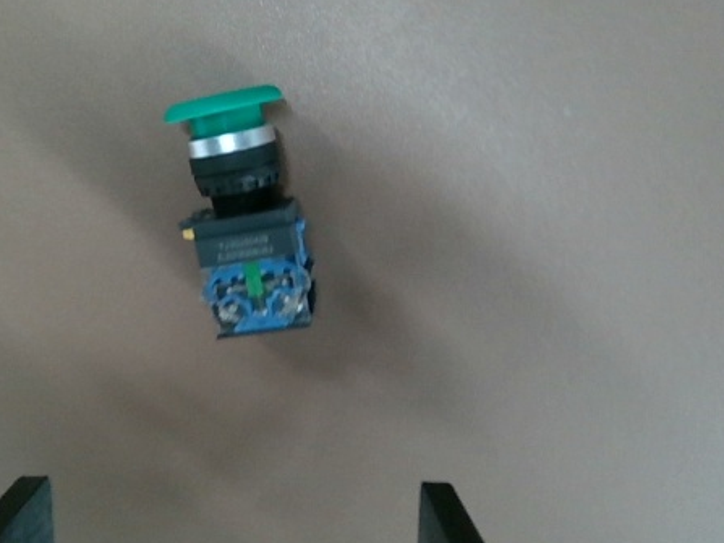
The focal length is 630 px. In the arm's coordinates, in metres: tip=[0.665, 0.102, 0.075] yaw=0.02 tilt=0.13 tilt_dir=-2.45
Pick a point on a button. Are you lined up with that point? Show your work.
Button: at (242, 224)
Going straight down, the gripper lands at: (272, 386)
Error right in the image ~ -0.005 m
Error up in the image ~ 0.065 m
Image right, in the arm's axes = (cos(yaw), sin(yaw)) = (cos(0.02), sin(0.02)) = (1.000, 0.020)
Image up, in the arm's axes = (-sin(yaw), cos(yaw)) = (-0.020, 1.000)
Move = error right * image right + error up * image up = -0.005 * (1.000, 0.020) + 0.065 * (-0.020, 1.000) = (-0.006, 0.065) m
Target = tip + move = (0.665, 0.102) + (-0.006, 0.065) = (0.659, 0.167) m
Length of the move = sqrt((-0.006)**2 + 0.065**2) = 0.065 m
Lined up (within 0.02 m)? 0.065 >= 0.02, so no
